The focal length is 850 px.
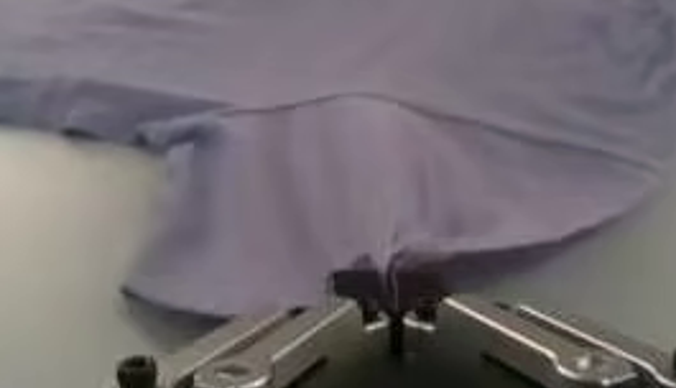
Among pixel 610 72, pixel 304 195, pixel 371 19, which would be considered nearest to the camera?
pixel 304 195

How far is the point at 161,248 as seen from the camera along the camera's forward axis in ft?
1.042

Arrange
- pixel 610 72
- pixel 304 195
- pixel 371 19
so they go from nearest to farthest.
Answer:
pixel 304 195, pixel 610 72, pixel 371 19

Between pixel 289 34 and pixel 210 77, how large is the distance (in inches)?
2.26

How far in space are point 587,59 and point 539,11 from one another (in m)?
0.057

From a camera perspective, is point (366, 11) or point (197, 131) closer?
point (197, 131)

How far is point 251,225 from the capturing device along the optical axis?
320 mm

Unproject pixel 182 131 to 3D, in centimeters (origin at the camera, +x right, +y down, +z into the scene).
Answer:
(-6.9, -2.8, 37.6)

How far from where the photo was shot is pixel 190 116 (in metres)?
0.388

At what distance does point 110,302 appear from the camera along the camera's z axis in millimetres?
314

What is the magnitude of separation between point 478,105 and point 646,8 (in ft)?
0.441

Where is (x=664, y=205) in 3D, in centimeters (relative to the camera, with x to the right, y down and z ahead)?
(12.8, 0.4, 32.9)

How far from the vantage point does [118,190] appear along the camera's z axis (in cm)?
36.6

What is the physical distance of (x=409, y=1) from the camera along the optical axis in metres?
0.484

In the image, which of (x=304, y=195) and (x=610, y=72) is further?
(x=610, y=72)

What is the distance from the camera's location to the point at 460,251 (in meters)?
0.301

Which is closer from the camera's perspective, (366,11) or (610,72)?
(610,72)

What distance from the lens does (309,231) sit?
12.40 inches

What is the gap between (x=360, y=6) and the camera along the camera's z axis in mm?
482

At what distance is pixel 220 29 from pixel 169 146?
115 mm

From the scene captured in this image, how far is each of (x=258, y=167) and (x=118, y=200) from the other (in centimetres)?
6.4

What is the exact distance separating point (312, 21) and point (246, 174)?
16.0 cm

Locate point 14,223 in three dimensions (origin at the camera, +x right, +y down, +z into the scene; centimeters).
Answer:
(-13.3, 1.1, 35.5)
